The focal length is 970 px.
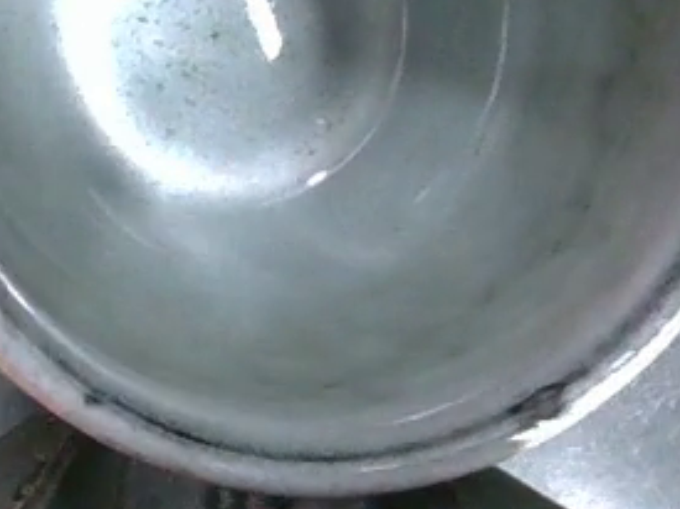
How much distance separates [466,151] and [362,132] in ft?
0.055

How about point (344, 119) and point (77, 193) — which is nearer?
point (77, 193)

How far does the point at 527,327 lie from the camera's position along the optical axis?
0.322 ft

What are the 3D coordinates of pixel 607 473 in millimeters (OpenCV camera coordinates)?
(53, 44, 197)

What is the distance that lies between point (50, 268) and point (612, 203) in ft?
0.184

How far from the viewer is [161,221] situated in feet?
0.386

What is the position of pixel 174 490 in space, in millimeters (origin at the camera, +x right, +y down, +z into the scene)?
(-30, 43, 173)

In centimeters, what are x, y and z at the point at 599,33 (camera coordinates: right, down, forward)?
(2.7, -2.3, 10.4)

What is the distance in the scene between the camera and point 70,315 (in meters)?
0.087

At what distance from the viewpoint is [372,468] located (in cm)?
9.0

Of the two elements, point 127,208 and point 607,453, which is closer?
point 127,208

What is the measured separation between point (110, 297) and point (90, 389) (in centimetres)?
1.7

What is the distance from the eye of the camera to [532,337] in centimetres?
9.7

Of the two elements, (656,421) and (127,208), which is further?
(656,421)

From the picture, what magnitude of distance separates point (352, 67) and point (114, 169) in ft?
0.115

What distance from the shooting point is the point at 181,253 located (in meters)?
0.114

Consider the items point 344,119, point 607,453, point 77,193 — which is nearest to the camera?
point 77,193

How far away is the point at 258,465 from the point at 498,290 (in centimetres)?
3.4

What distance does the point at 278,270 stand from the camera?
0.381 ft

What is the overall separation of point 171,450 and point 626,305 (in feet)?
0.145

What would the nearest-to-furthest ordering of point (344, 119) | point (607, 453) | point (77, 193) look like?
point (77, 193) < point (344, 119) < point (607, 453)

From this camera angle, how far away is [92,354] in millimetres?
85

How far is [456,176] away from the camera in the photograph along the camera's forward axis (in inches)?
4.69
